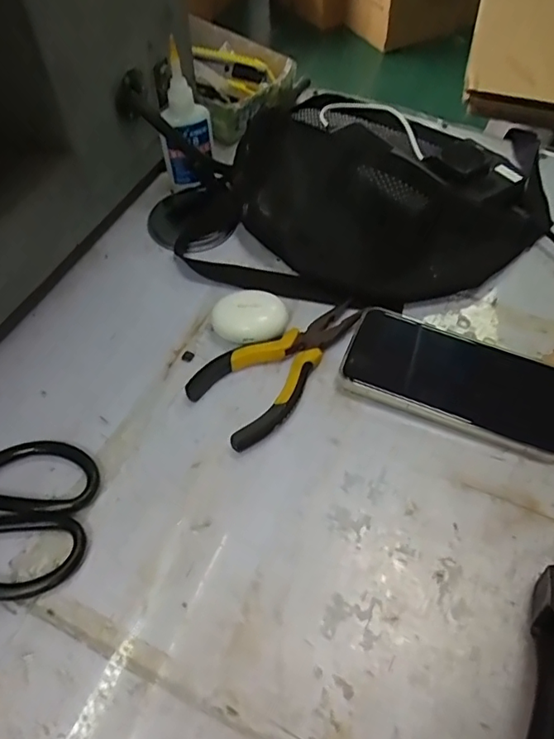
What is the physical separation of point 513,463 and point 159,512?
24.4 cm

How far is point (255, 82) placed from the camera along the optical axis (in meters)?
0.594

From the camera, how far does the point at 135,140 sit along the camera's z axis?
0.477 meters

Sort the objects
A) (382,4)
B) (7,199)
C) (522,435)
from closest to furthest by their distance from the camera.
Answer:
(522,435), (7,199), (382,4)

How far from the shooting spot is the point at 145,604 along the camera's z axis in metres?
0.320

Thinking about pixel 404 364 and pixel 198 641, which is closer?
pixel 198 641

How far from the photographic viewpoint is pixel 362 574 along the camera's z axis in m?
0.329

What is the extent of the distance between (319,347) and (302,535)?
14.3 cm

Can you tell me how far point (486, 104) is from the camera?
1.904ft

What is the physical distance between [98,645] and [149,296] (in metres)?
0.266

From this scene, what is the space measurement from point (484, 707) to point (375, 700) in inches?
2.31

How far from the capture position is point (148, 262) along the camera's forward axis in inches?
18.84

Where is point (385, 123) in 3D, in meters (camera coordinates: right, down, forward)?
(0.116, -0.262, 0.570)

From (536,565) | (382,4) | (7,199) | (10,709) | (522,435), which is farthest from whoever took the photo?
(382,4)

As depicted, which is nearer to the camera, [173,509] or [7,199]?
[173,509]

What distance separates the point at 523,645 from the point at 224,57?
2.029 ft

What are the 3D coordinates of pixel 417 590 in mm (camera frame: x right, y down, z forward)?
(85, 134, 325)

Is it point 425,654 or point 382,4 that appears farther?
point 382,4

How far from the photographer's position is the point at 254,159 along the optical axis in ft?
1.595

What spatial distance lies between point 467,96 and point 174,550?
54.4cm

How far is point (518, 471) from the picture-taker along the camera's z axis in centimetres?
36.8

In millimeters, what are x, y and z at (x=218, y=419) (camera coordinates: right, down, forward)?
(-42, 36, 390)

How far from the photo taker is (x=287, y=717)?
289 mm
